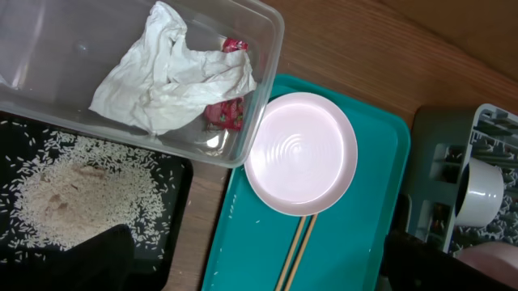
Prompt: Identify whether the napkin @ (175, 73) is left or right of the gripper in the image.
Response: Left

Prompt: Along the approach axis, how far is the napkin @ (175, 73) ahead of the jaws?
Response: 26.6 centimeters

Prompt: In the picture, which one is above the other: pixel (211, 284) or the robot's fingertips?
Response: The robot's fingertips

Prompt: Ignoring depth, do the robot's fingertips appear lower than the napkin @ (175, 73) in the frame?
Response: Yes

